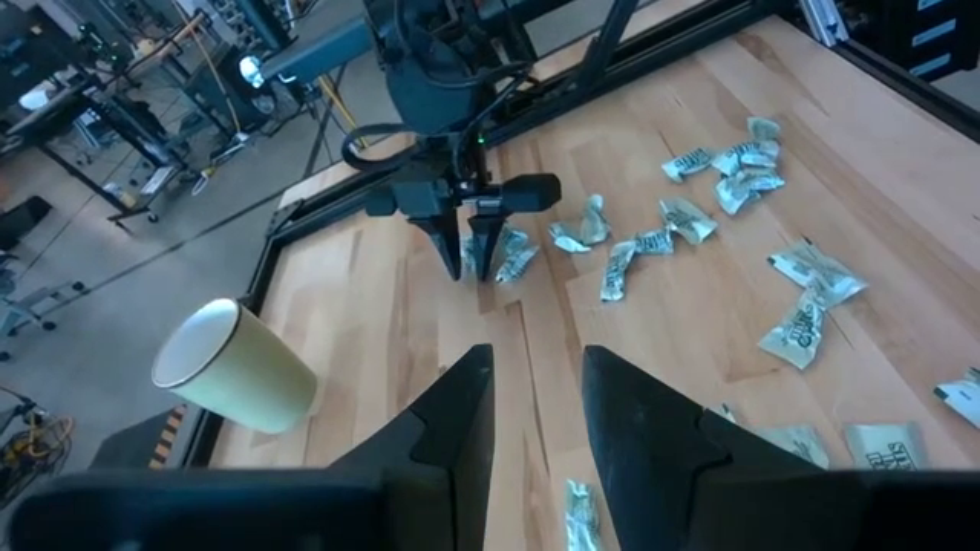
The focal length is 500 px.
am i left of the taller beige cup
No.
What's the along-axis gap between the gripper tips and the taller beige cup? In millimeters, please. Reply in plain English.
Around 272 millimeters to go.
